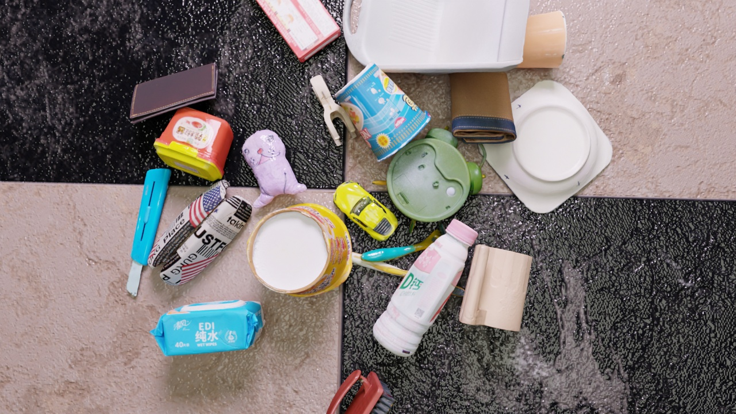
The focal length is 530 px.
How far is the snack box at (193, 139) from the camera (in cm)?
74.8
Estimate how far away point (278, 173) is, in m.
0.743
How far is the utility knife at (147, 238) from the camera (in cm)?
76.9
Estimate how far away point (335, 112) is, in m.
0.735
